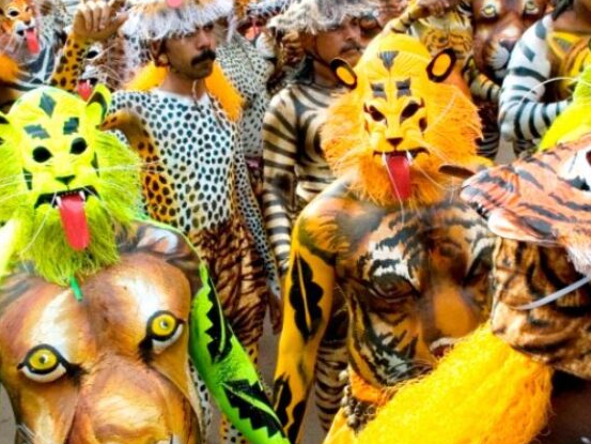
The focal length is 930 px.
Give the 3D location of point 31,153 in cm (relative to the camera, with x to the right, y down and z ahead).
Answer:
(-70, -18, 246)

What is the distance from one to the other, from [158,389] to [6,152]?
2.53 ft

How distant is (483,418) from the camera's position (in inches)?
64.4

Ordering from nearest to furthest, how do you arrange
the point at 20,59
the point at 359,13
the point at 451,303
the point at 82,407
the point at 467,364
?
the point at 467,364
the point at 82,407
the point at 451,303
the point at 359,13
the point at 20,59

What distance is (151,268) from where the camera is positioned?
8.27 ft

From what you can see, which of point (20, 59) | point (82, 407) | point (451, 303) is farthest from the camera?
point (20, 59)

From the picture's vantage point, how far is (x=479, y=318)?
116 inches

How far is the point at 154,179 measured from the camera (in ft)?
13.6

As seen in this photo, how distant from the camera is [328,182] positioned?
446 centimetres

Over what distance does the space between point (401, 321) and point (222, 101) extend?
6.40 feet

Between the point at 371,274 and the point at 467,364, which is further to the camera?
the point at 371,274

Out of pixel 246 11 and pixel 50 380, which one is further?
pixel 246 11

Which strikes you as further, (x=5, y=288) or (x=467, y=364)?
(x=5, y=288)

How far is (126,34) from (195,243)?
1062 millimetres

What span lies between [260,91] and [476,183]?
14.1 feet

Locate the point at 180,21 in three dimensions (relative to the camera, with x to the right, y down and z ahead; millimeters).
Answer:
(-516, -892, 4167)

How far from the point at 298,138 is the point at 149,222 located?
74.7 inches

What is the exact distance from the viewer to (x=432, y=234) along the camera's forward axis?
2.98m

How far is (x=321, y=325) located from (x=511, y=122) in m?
1.88

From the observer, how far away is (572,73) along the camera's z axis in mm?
4564

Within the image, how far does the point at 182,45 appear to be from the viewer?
163 inches

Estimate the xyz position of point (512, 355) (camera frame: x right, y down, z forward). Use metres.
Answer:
(0.37, 0.23, 1.61)

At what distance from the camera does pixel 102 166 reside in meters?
2.55
